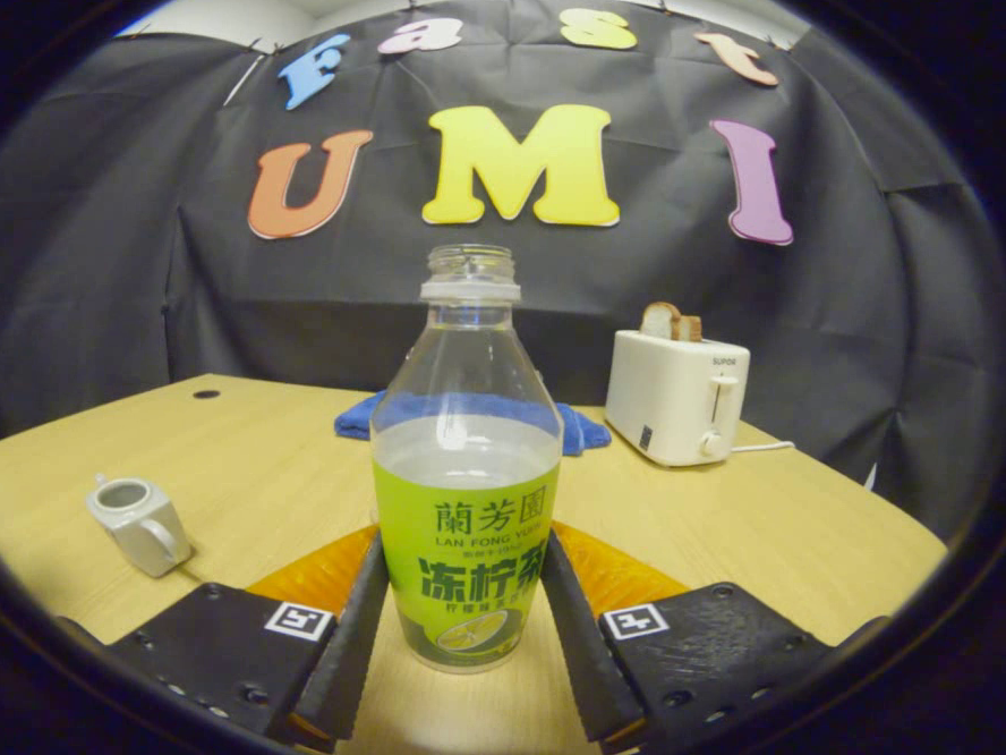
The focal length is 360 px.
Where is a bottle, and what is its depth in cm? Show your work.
Pixel: (463, 420)
Opposite edges: (373, 458), (560, 458)
Span in pixels = 560 - 373 = 187 px
Real span ~ 5.6 cm
Depth = focal length * real span / span in pixels = 360 * 5.6 / 187 = 10.8 cm
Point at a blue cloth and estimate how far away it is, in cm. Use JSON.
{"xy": [585, 433], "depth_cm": 47.1}
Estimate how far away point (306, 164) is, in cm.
68.2
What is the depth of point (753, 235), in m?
0.456
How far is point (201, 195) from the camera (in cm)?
75.3
